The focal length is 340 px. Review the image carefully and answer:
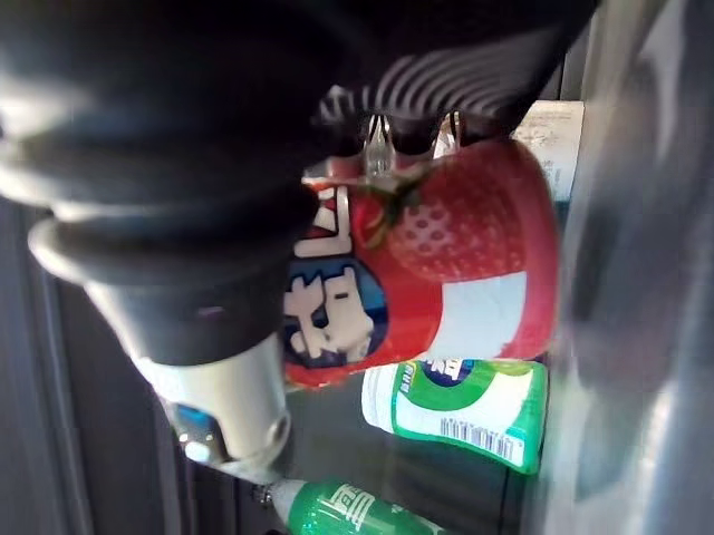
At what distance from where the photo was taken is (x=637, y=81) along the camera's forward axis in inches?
3.19

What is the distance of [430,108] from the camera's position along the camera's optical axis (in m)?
0.073

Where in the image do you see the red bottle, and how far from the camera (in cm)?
[446, 256], 8.8 cm

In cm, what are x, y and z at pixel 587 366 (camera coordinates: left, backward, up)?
(-7.4, -10.5, -2.7)

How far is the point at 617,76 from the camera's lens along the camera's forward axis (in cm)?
10.2

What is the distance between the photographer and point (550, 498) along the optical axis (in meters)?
0.145

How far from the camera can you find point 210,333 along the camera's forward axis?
0.062m

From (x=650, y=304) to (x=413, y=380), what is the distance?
17.3cm

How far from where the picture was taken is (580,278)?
123mm

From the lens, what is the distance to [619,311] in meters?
0.080

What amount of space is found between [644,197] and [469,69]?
0.046 m

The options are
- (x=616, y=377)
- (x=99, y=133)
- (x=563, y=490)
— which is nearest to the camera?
(x=99, y=133)

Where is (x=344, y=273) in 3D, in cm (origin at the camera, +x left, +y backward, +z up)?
(0.1, -8.8, 0.2)

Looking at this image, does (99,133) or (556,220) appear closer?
(99,133)

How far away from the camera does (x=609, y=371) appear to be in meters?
0.083

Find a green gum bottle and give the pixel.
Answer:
(463,414)

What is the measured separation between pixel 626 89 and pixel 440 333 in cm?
8.3

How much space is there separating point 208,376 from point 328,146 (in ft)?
0.162

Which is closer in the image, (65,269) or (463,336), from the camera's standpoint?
(65,269)
